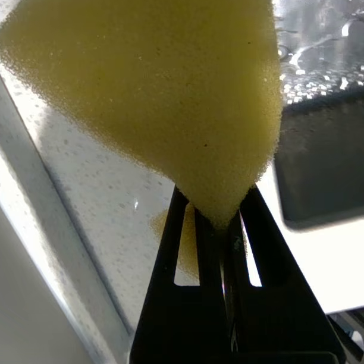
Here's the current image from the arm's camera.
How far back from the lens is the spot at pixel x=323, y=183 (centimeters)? I'd estimate 34.5 cm.
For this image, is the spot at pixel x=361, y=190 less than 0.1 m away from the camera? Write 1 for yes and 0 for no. 0
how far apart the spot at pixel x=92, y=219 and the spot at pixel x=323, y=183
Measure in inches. Straight line: 8.0 in.
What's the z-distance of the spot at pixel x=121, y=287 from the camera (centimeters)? Around 33.0 cm.
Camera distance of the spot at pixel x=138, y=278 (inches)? That's 13.0 in.
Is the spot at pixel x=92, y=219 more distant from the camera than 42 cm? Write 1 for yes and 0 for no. 0
